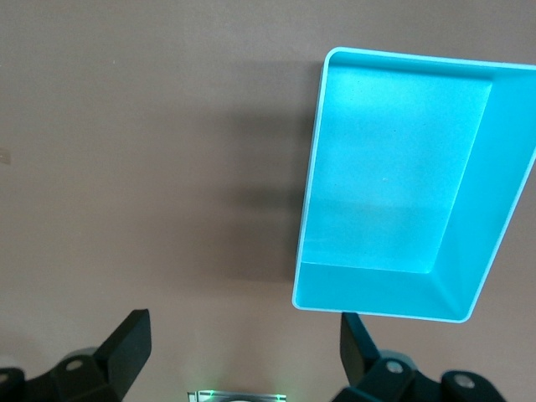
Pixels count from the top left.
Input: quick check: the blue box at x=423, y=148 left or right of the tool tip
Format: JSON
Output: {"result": "right"}
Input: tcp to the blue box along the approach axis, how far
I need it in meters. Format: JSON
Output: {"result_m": 0.299}
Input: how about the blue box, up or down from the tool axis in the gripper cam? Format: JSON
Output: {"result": "up"}
